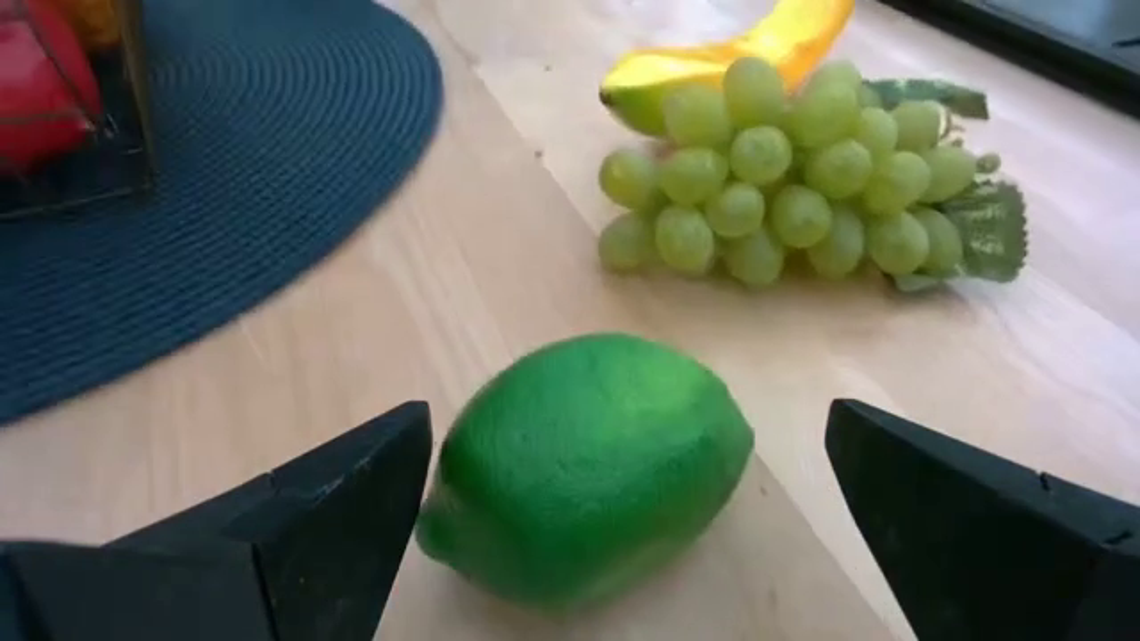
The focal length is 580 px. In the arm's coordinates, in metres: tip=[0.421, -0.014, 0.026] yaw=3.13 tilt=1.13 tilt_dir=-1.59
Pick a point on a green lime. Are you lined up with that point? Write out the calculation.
Green lime: pixel (588, 458)
Going straight down, the gripper lands at: (627, 420)
Offset right in the image ≈ -0.008 m
Offset up in the image ≈ -0.012 m
Image right, in the arm's axes = (cos(yaw), sin(yaw)) = (cos(3.13), sin(3.13)) = (-1.000, 0.012)
Image up, in the arm's axes = (-sin(yaw), cos(yaw)) = (-0.012, -1.000)
Move = offset right · image right + offset up · image up = -0.008 · (-1.000, 0.012) + (-0.012) · (-0.012, -1.000) = (0.008, 0.012) m
Goal = tip + move = (0.421, -0.014) + (0.008, 0.012) = (0.429, -0.002) m
Length of the move = √(0.008² + 0.012²) = 0.014 m
Lined up (within 0.02 m)? 0.014 < 0.02, so yes
